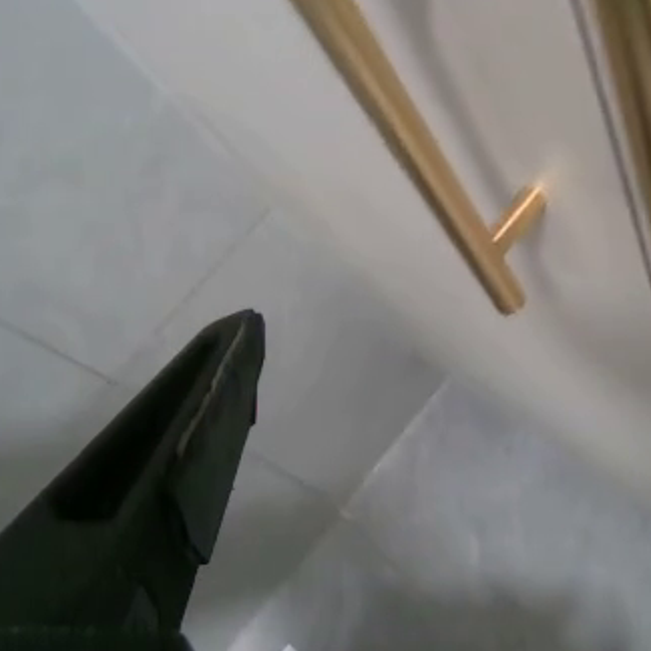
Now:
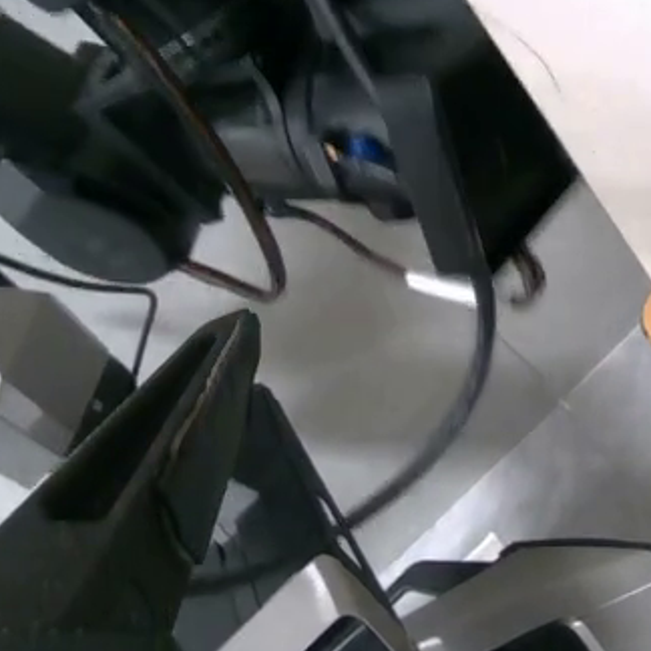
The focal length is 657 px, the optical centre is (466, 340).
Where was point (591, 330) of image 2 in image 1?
[359, 442]
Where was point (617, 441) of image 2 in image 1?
[401, 552]
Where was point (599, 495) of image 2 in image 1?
[389, 614]
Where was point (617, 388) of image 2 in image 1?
[398, 493]
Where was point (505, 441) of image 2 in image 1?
[285, 569]
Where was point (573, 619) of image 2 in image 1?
out of view
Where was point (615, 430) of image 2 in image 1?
[398, 541]
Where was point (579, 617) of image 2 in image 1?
out of view
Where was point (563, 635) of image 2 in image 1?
out of view
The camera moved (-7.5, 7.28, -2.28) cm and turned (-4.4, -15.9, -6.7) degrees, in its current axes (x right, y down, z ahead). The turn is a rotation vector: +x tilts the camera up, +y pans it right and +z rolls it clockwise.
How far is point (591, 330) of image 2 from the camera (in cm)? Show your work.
Match in image 1: (359, 442)
Lens distortion: small
Corrected for the turn = (359, 442) rotated by (4.4, 15.9, 6.7) degrees = (534, 388)
Parallax in y = 388 − 330 = 58 px
Pixels from centre = 388 − 340 = 48 px
Depth = (focal length × move down − pixels from centre × move ahead) ÷ parallax = (657 × 7.28 − 48 × (-2.28)) ÷ 58 = (4782.96 − (-109.44)) ÷ 58 = 4892.4 ÷ 58 = 84.4 cm
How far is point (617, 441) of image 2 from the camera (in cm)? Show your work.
Match in image 1: (401, 552)
Lens distortion: small
Corrected for the turn = (401, 552) rotated by (4.4, 15.9, 6.7) degrees = (563, 500)
Parallax in y = 500 − 441 = 59 px
Pixels from centre = 500 − 340 = 160 px
Depth = (focal length × move down − pixels from centre × move ahead) ÷ parallax = (657 × 7.28 − 160 × (-2.28)) ÷ 59 = (4782.96 − (-364.8)) ÷ 59 = 5147.76 ÷ 59 = 87.3 cm
